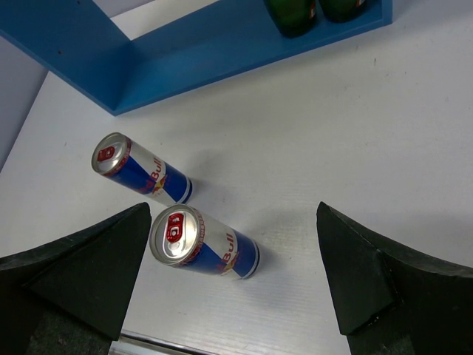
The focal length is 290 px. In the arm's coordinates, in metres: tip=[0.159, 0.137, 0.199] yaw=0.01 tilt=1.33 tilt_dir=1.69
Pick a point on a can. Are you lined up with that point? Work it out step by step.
Can: pixel (120, 159)
Going straight down, the gripper lands at: (317, 262)
Offset right in the picture ≈ -0.172 m
Offset up in the picture ≈ 0.102 m
Picture right, in the arm's axes = (cos(yaw), sin(yaw)) = (cos(0.01), sin(0.01)) = (1.000, 0.010)
Picture up, in the arm's axes = (-sin(yaw), cos(yaw)) = (-0.010, 1.000)
Move = offset right × picture right + offset up × picture up = -0.172 × (1.000, 0.010) + 0.102 × (-0.010, 1.000) = (-0.173, 0.100) m
Goal = tip + move = (0.159, 0.137) + (-0.173, 0.100) = (-0.014, 0.237) m
Distance to move = √((-0.173)² + 0.100²) = 0.200 m
Lined up (within 0.02 m)? 0.200 ≥ 0.02, so no
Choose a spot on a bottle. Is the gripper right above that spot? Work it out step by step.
Bottle: pixel (293, 16)
Going straight down, the gripper lands at: (317, 262)
Offset right in the picture ≈ 0.010 m (as if seen from straight overhead; perspective puts the point's pixel left of the landing spot)
Offset up in the picture ≈ 0.332 m
Picture right, in the arm's axes = (cos(yaw), sin(yaw)) = (cos(0.01), sin(0.01)) = (1.000, 0.010)
Picture up, in the arm's axes = (-sin(yaw), cos(yaw)) = (-0.010, 1.000)
Move = offset right × picture right + offset up × picture up = 0.010 × (1.000, 0.010) + 0.332 × (-0.010, 1.000) = (0.007, 0.332) m
Goal = tip + move = (0.159, 0.137) + (0.007, 0.332) = (0.166, 0.469) m
Distance to move = √(0.007² + 0.332²) = 0.332 m
Lined up (within 0.02 m)? 0.332 ≥ 0.02, so no
